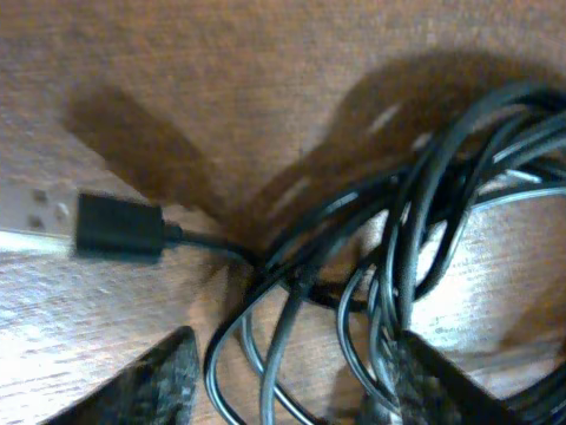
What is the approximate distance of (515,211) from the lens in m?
0.107

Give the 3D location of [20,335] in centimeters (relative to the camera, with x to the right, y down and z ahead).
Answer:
(-6.6, 3.1, 9.9)

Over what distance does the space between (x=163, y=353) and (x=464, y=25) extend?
97 mm

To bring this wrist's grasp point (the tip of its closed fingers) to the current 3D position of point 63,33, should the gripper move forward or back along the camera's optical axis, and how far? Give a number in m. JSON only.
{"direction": "back", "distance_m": 0.020}

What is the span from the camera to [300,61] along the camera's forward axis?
0.083 metres

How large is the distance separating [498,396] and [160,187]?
14.2 centimetres

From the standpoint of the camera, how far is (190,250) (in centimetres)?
9.7

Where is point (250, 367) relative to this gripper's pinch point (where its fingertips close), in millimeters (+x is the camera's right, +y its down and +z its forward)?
(-14, 12, 19)

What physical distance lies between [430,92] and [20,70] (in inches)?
3.44

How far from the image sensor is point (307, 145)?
0.297ft

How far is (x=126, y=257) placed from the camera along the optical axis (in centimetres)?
7.7

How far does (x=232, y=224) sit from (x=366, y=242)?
36 millimetres

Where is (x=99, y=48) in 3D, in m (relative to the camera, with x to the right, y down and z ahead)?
(-0.036, -0.032, 0.077)

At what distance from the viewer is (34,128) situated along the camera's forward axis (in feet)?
0.264

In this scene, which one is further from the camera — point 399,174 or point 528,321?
point 528,321

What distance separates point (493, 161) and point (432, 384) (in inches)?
1.93

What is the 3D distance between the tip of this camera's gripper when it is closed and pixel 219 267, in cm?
2.9

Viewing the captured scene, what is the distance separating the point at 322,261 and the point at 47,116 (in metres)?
0.067

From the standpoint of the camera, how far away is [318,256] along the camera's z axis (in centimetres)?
9.2

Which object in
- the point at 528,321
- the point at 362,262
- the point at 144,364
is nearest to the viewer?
the point at 144,364

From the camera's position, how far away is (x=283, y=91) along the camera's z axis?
0.085 metres

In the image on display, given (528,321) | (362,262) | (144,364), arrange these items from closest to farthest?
(144,364)
(362,262)
(528,321)

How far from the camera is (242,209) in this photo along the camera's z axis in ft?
0.310

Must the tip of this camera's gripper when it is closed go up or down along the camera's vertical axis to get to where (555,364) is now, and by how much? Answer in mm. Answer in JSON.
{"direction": "down", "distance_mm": 23}

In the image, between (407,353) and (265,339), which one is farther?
(265,339)

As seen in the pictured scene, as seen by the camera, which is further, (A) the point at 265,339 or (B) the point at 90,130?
(A) the point at 265,339

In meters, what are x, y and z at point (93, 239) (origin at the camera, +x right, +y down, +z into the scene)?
(-0.035, 0.005, 0.073)
